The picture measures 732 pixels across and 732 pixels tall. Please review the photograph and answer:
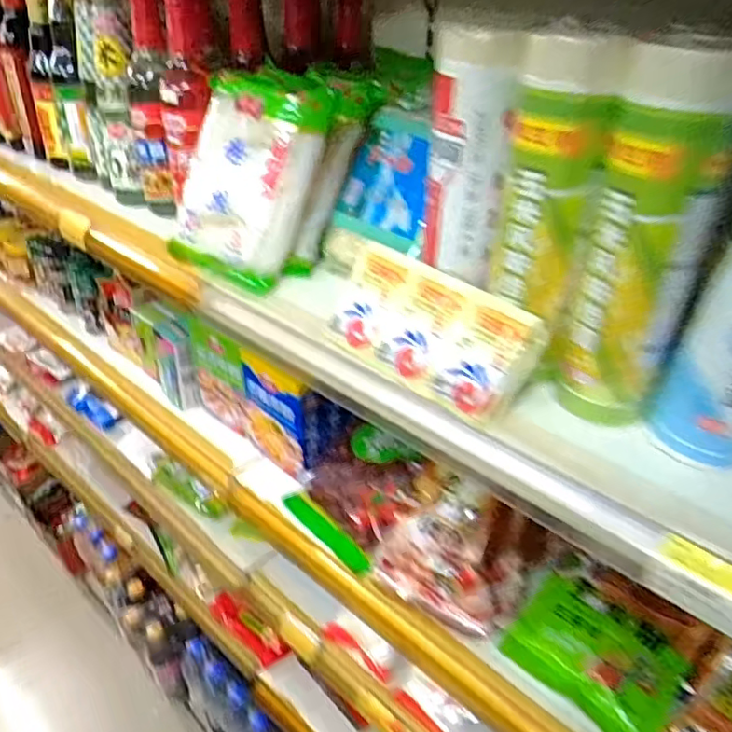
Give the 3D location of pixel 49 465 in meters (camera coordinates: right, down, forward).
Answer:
(-0.786, 0.248, 1.490)

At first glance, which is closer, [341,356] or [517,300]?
[517,300]

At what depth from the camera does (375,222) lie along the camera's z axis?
54.9 centimetres

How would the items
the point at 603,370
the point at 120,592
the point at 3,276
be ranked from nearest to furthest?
the point at 603,370, the point at 3,276, the point at 120,592

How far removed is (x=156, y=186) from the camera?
0.71 meters

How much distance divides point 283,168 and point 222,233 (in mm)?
90

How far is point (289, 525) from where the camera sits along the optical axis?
2.240ft

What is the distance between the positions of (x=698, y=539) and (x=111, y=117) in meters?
0.73

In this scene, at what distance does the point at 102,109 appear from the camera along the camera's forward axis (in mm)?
699

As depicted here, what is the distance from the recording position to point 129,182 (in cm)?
73.8

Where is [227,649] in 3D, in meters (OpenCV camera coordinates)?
(-0.242, 0.498, 1.049)

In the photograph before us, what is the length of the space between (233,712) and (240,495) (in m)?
0.56

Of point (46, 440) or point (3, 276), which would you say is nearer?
point (3, 276)

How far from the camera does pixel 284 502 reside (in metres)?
0.71

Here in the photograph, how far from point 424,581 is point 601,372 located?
0.30m

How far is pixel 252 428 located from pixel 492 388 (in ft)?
1.44

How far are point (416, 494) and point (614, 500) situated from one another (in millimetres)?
266

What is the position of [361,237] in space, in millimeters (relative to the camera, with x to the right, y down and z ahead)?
(-4, -122, 555)

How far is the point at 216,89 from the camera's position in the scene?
0.57 m

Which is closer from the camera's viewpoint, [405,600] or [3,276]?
[405,600]

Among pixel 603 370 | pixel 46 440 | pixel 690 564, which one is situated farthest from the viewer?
pixel 46 440

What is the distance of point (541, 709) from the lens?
20.07 inches

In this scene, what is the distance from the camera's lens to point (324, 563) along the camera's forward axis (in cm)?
65.2
